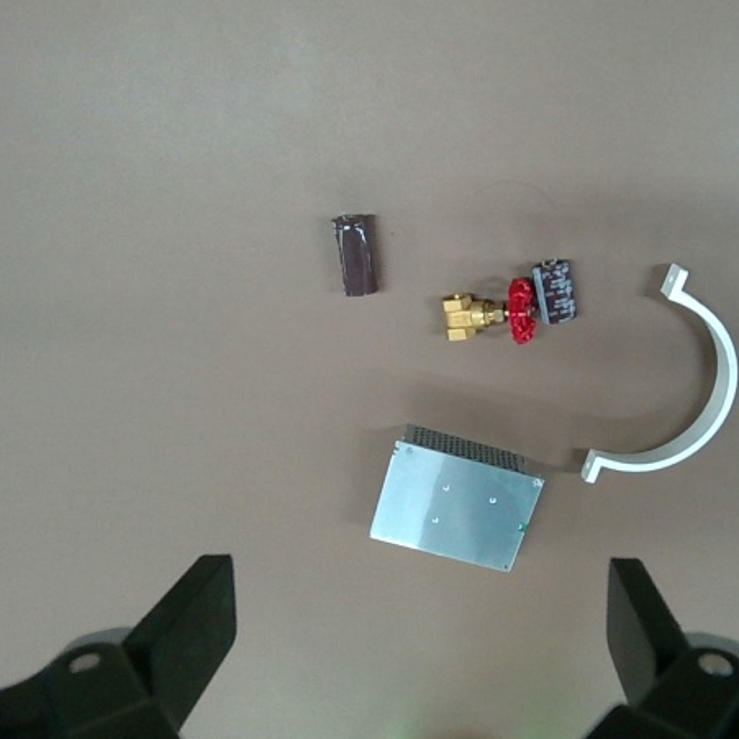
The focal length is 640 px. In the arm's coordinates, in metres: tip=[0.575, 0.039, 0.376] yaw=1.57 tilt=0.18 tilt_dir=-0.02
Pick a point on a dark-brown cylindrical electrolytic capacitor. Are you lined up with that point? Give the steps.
Dark-brown cylindrical electrolytic capacitor: at (354, 230)
Where the gripper would land: (448, 312)
Error right in the image ~ -0.071 m
Error up in the image ~ 0.068 m
Image right, in the arm's axes = (cos(yaw), sin(yaw)) = (cos(1.57), sin(1.57)) = (0.001, 1.000)
Image up, in the arm's axes = (-sin(yaw), cos(yaw)) = (-1.000, 0.001)
Move = error right * image right + error up * image up = -0.071 * (0.001, 1.000) + 0.068 * (-1.000, 0.001) = (-0.068, -0.071) m
Target = tip + move = (0.575, 0.039) + (-0.068, -0.071) = (0.507, -0.032) m
Length of the move = sqrt((-0.068)**2 + (-0.071)**2) = 0.098 m
Lined up (within 0.02 m)? 0.098 >= 0.02, so no
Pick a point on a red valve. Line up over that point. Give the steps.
Red valve: at (523, 295)
Where the gripper would land: (448, 312)
Error right in the image ~ 0.058 m
Error up in the image ~ 0.017 m
Image right, in the arm's axes = (cos(yaw), sin(yaw)) = (cos(1.57), sin(1.57)) = (0.001, 1.000)
Image up, in the arm's axes = (-sin(yaw), cos(yaw)) = (-1.000, 0.001)
Move = error right * image right + error up * image up = 0.058 * (0.001, 1.000) + 0.017 * (-1.000, 0.001) = (-0.017, 0.058) m
Target = tip + move = (0.575, 0.039) + (-0.017, 0.058) = (0.558, 0.097) m
Length of the move = sqrt((-0.017)**2 + 0.058**2) = 0.060 m
Lined up before the move (within 0.02 m)? 0.060 >= 0.02, so no
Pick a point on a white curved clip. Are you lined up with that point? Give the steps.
White curved clip: at (702, 431)
Where the gripper would land: (448, 312)
Error right in the image ~ 0.214 m
Error up in the image ~ -0.108 m
Image right, in the arm's axes = (cos(yaw), sin(yaw)) = (cos(1.57), sin(1.57)) = (0.001, 1.000)
Image up, in the arm's axes = (-sin(yaw), cos(yaw)) = (-1.000, 0.001)
Move = error right * image right + error up * image up = 0.214 * (0.001, 1.000) + (-0.108) * (-1.000, 0.001) = (0.108, 0.214) m
Target = tip + move = (0.575, 0.039) + (0.108, 0.214) = (0.683, 0.253) m
Length of the move = sqrt(0.108**2 + 0.214**2) = 0.240 m
Lined up (within 0.02 m)? 0.240 >= 0.02, so no
